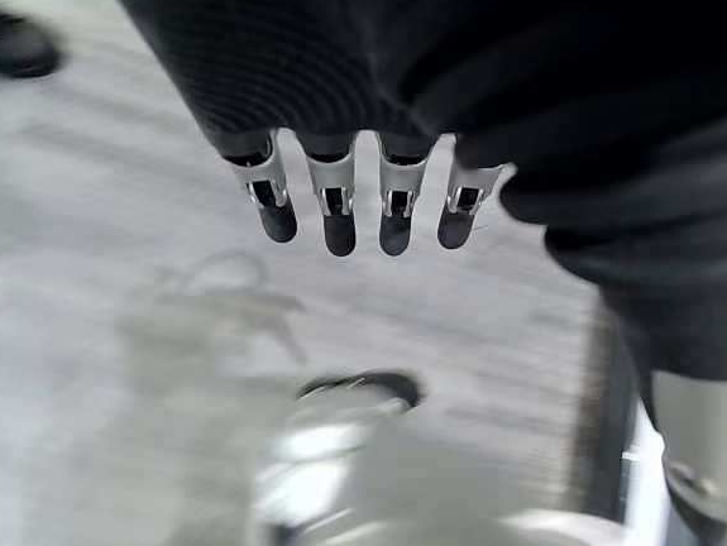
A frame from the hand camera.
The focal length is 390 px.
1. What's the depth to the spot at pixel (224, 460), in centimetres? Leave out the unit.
51.9
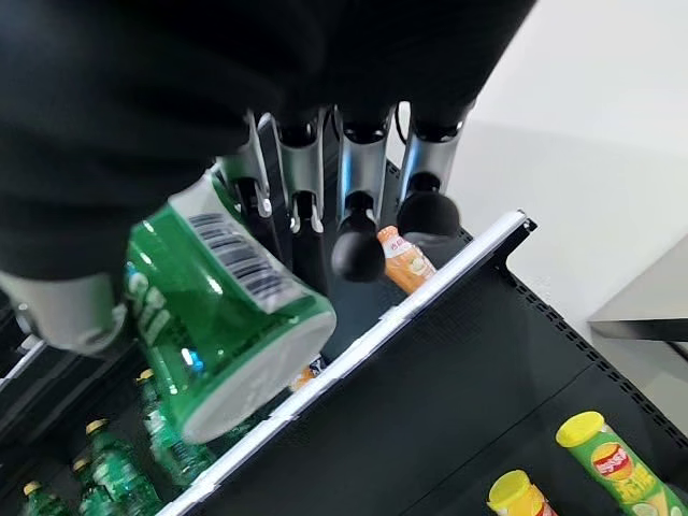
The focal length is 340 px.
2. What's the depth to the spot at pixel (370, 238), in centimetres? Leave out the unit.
12.4
